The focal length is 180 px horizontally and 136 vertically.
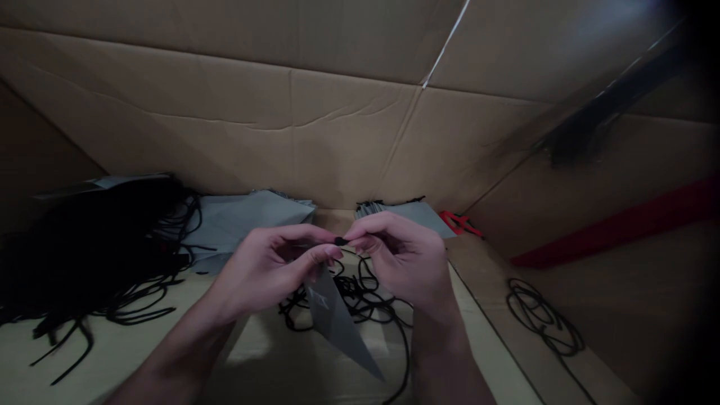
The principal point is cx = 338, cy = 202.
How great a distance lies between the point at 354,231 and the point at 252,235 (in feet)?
0.296

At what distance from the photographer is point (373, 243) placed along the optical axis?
0.173 metres

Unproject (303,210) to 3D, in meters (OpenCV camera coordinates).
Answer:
(-0.090, 0.028, 0.464)

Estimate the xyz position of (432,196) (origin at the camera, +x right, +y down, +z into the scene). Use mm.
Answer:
(318, -28, 600)

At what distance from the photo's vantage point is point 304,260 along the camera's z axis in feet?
0.549

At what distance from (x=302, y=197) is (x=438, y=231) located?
1.338 feet

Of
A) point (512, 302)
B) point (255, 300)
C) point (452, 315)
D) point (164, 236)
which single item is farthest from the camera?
point (512, 302)

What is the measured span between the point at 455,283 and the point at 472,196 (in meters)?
0.378

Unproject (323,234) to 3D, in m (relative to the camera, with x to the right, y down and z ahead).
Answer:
(-0.015, 0.043, 0.184)

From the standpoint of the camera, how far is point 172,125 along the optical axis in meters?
0.371

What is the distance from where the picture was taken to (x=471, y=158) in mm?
475

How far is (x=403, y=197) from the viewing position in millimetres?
598

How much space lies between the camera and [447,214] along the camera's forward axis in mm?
655

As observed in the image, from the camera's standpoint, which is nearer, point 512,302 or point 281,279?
point 281,279

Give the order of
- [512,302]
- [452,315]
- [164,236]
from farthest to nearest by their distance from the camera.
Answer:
[512,302], [164,236], [452,315]

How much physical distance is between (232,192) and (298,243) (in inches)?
17.47

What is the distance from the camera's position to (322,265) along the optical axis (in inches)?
7.68

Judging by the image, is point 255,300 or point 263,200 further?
point 263,200

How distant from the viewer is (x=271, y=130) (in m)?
0.395

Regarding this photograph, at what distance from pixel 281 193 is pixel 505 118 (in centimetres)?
59.7

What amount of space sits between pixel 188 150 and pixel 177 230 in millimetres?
246

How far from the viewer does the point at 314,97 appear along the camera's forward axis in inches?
13.68
